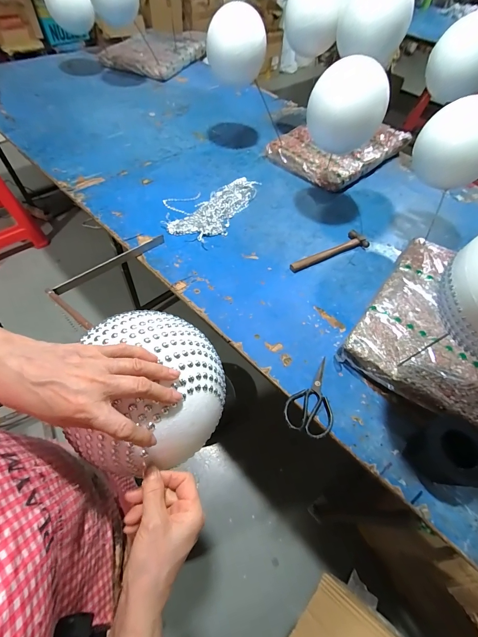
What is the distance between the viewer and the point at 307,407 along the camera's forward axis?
23.47 inches

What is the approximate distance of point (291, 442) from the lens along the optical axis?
3.875ft

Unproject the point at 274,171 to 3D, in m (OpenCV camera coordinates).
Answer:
(0.139, -0.574, 1.189)

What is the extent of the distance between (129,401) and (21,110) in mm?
1754

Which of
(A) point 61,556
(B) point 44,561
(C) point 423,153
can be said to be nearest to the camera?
(B) point 44,561

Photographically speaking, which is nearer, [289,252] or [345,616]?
[345,616]

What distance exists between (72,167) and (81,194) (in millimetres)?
178

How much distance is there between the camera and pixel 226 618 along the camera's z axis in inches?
36.16

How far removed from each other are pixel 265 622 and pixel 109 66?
8.915ft

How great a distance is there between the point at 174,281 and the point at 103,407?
0.577 m

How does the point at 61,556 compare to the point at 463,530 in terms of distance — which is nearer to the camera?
the point at 61,556

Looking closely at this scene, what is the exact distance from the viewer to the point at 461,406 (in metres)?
0.585

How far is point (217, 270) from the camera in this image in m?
0.817

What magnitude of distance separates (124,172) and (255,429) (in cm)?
115.3

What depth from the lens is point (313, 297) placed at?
0.793 metres

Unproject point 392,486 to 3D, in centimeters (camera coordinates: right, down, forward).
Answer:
(29.1, 32.3, 52.9)

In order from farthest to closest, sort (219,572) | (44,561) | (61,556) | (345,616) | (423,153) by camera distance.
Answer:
(219,572) → (423,153) → (345,616) → (61,556) → (44,561)

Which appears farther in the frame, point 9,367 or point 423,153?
point 423,153

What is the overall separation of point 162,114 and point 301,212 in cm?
87.4

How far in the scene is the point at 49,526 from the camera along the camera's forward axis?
0.210m

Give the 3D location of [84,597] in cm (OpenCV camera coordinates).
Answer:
(-15.5, 28.2, 25.6)

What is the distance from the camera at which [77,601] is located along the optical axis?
0.245m

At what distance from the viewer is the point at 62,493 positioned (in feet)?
0.838
